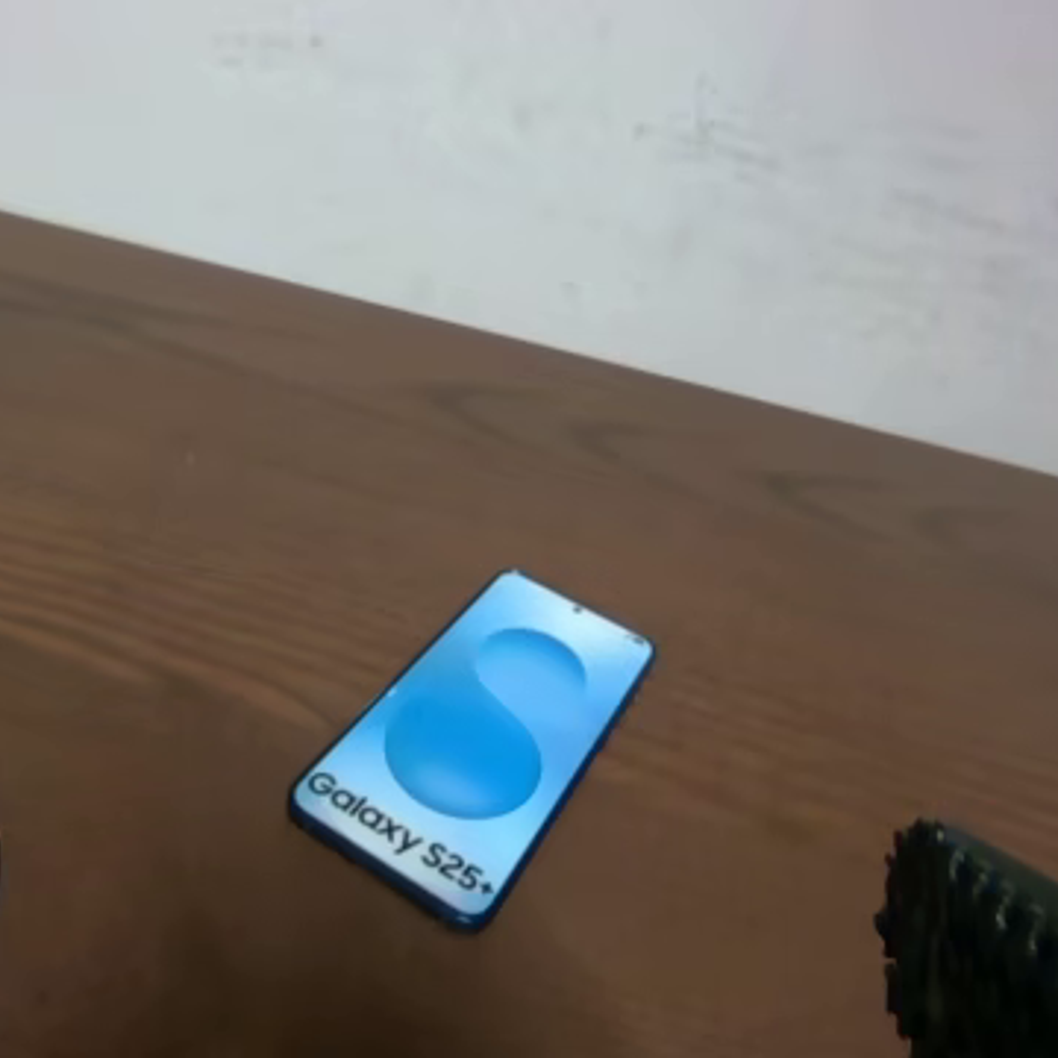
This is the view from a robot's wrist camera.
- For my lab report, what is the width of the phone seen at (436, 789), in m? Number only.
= 0.073
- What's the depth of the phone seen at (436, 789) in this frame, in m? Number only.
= 0.314
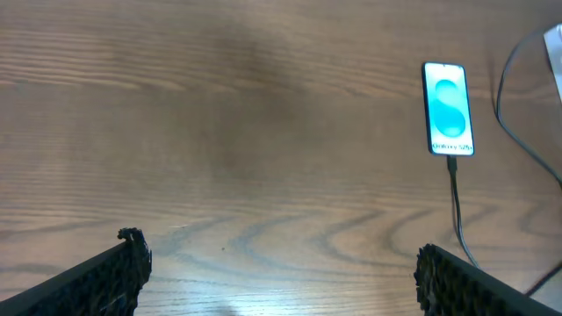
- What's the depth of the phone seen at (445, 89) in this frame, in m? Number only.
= 0.467
